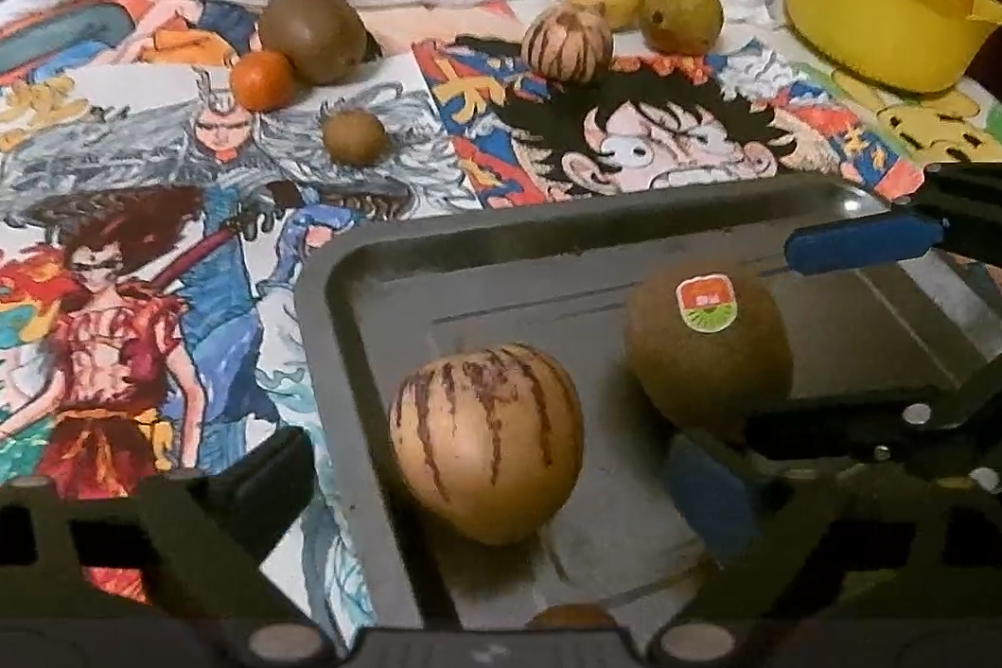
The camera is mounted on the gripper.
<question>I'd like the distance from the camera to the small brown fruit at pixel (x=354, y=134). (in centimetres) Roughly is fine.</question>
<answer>Roughly 31 centimetres</answer>
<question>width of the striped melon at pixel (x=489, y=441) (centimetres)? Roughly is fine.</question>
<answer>Roughly 5 centimetres</answer>
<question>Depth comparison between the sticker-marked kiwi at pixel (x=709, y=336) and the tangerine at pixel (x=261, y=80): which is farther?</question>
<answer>The tangerine</answer>
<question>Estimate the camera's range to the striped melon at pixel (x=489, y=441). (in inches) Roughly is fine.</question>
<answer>Roughly 7 inches</answer>
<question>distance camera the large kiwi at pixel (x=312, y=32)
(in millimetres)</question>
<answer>Roughly 344 millimetres</answer>
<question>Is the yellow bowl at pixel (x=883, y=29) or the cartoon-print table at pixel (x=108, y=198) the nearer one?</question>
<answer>The cartoon-print table</answer>
